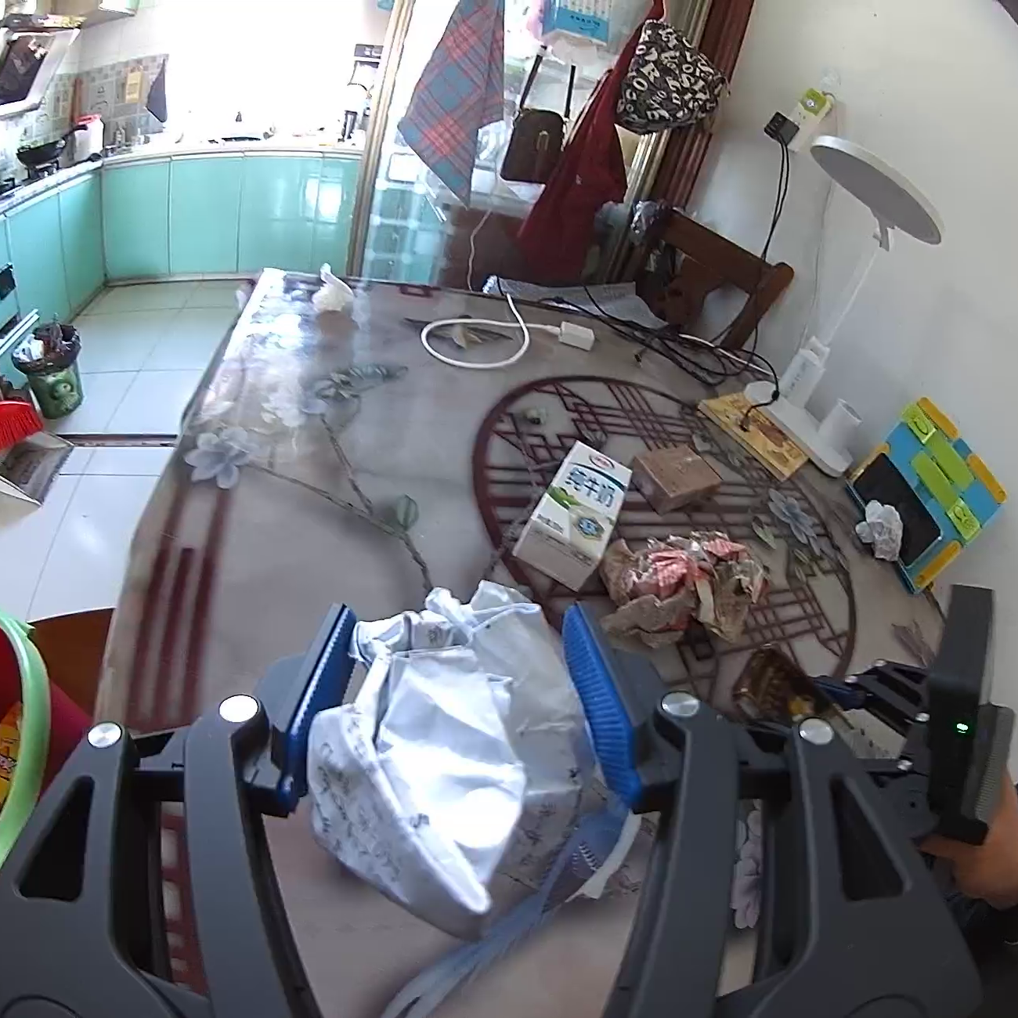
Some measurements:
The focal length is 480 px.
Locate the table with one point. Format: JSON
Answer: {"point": [279, 549]}
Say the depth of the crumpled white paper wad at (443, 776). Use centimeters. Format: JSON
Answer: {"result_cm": 7.5}
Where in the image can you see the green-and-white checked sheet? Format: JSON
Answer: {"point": null}
